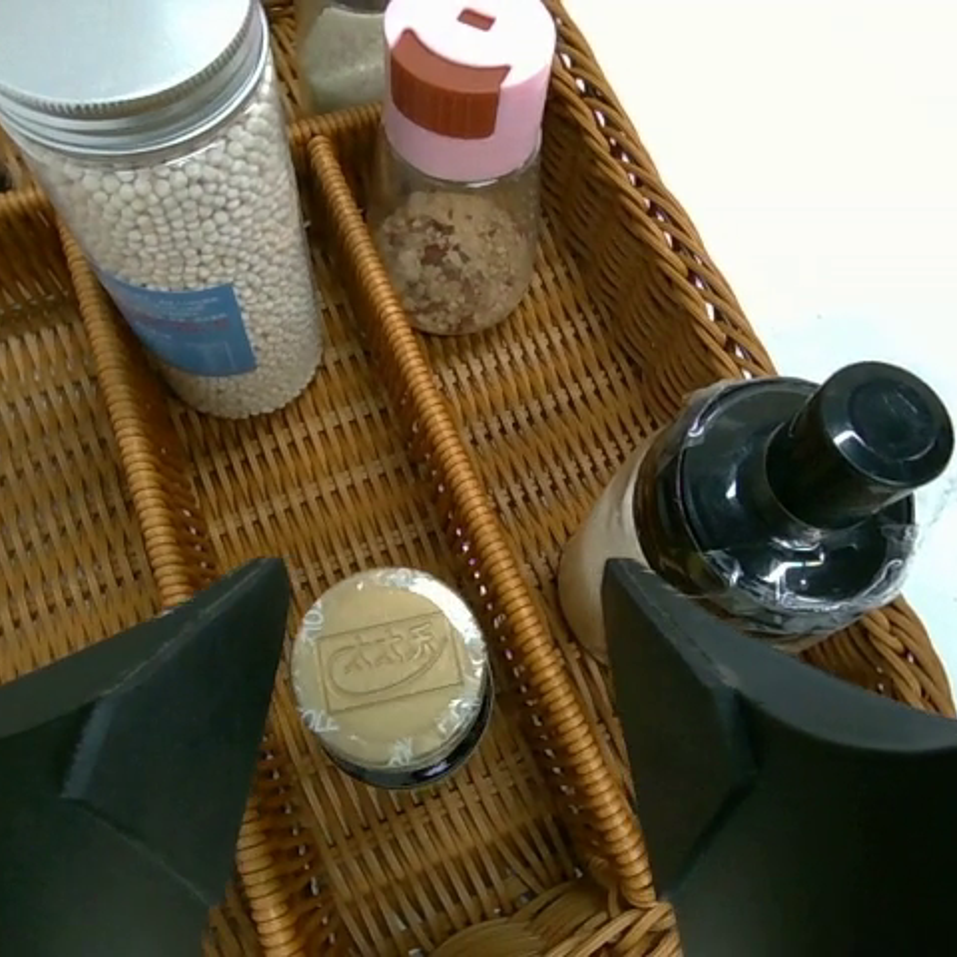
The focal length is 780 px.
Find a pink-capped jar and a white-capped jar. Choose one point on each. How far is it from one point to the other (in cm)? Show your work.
Pink-capped jar: at (469, 60), depth ≈ 20.3 cm
White-capped jar: at (142, 104), depth ≈ 14.2 cm
Offset in the image plane ≈ 7.3 cm
Depth offset = 20.3 − 14.2 = 6.1 cm
Total distance = √(offset in the image plane² + depth offset²) = √(7.3² + 6.1²) = 9.5 cm
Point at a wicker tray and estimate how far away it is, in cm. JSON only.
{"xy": [447, 457], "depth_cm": 22.5}
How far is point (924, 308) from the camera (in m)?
0.332
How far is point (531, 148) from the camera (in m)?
0.228
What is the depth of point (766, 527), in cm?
16.0
